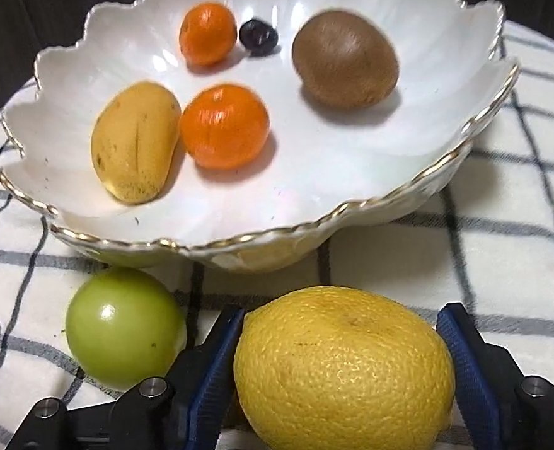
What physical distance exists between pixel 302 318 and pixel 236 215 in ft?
0.338

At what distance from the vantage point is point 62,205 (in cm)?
16.9

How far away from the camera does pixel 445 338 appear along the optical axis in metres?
0.098

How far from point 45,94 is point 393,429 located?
256 mm

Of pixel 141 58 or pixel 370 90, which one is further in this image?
pixel 141 58

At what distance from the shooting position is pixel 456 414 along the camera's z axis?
12.4 cm

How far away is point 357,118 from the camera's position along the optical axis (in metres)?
0.215

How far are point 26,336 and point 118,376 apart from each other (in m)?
0.091

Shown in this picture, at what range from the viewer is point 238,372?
9.4 cm

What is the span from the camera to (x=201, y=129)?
0.608 ft

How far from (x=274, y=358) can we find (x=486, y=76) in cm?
15.1

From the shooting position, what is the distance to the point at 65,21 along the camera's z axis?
2.641ft

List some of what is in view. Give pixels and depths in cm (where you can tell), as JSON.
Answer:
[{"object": "yellow citrus fruit", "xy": [343, 383], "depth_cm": 7.7}, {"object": "scalloped white bowl", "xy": [400, 178]}, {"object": "green apple", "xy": [123, 326], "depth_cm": 12.6}]

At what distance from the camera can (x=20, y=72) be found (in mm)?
841

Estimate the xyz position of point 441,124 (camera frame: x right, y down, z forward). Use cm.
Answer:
(8.2, -5.1, 17.8)

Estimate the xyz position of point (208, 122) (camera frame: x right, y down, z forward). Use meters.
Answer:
(-0.034, -0.049, 0.183)

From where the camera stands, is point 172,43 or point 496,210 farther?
point 172,43

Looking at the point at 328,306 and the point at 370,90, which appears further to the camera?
the point at 370,90
